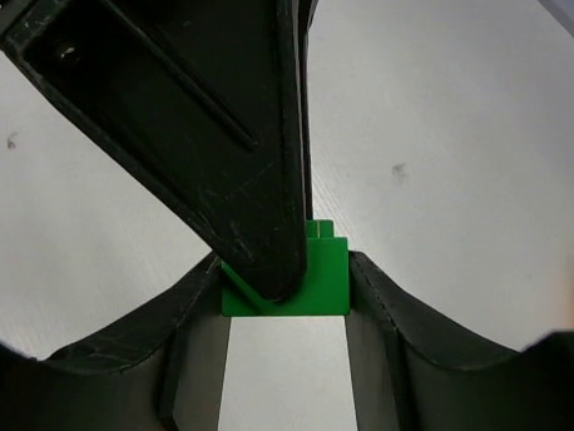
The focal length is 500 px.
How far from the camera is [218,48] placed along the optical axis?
11.0 cm

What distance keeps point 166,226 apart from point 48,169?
0.122 m

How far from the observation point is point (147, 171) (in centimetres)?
11.2

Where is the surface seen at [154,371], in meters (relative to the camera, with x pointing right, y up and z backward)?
(-0.018, -0.022, -0.070)

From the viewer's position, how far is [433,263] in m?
0.417

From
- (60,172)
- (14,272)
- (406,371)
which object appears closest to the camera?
(406,371)

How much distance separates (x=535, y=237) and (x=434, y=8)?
10.44 inches

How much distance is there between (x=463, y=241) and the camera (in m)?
0.425

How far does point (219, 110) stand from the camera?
4.36 inches

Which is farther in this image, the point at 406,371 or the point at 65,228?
the point at 65,228

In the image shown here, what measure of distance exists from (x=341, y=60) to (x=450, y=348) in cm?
45.3

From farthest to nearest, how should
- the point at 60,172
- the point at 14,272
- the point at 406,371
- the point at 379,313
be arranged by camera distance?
1. the point at 60,172
2. the point at 14,272
3. the point at 379,313
4. the point at 406,371

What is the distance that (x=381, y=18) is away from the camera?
51.2cm

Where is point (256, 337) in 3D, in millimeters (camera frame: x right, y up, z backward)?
(-24, -95, -391)

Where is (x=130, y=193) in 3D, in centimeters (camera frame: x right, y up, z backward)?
(-13.7, 2.0, -43.2)

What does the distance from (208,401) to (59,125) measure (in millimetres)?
416

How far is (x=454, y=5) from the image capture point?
1.711 feet

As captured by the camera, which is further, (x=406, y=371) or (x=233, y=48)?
(x=233, y=48)

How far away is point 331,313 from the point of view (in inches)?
4.88

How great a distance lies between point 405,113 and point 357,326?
0.390 metres

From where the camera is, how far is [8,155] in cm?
44.1

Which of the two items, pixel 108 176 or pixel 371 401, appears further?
pixel 108 176

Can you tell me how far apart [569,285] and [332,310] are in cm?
36.8
